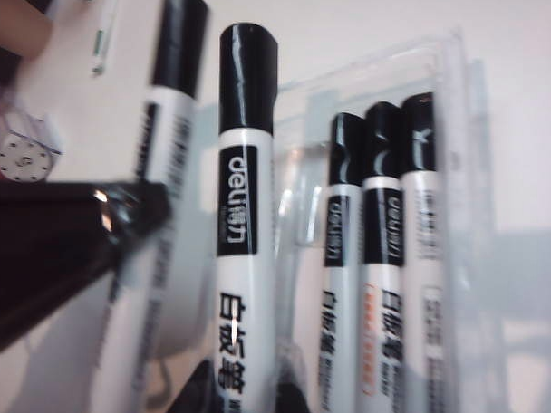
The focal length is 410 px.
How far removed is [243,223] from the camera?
101 millimetres

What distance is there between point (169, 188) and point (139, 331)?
0.131ft

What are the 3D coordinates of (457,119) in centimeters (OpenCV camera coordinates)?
(5.8, -2.8, 13.1)

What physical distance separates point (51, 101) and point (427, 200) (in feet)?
1.351

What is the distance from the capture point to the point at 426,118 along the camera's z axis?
0.496ft

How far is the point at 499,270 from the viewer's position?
13.6 cm

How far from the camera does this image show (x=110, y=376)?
0.338 feet

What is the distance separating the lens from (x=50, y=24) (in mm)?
499

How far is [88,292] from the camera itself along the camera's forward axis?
0.910 ft

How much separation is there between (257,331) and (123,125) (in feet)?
0.879

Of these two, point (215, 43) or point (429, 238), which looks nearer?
point (429, 238)

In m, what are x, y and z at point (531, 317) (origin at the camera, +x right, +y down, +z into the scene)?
(0.079, 0.034, 0.126)

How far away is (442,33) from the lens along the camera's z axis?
17.8 centimetres

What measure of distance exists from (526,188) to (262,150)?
94mm

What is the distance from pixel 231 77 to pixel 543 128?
0.356 feet

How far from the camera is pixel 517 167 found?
0.143 metres

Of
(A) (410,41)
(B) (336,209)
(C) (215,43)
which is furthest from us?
(C) (215,43)

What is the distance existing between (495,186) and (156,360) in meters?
0.182

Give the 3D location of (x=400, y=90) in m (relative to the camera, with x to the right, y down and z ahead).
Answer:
(0.055, -0.051, 0.181)

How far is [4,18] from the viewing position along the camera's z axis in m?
0.451

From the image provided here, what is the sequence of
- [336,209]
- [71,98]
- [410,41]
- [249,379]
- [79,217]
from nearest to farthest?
[249,379] < [79,217] < [336,209] < [410,41] < [71,98]

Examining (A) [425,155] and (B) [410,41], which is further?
(B) [410,41]

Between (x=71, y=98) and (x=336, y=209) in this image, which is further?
(x=71, y=98)
